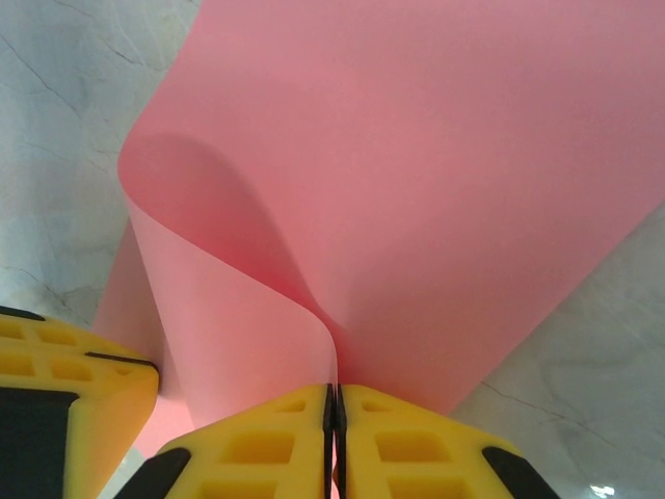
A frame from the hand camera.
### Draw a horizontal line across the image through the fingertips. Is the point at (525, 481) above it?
no

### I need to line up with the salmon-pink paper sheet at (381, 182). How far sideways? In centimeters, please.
0.9 centimeters to the right

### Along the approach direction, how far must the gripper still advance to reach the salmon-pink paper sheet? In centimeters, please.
1.2 centimeters

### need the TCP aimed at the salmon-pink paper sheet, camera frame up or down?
up

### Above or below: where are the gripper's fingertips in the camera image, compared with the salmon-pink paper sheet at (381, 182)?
below

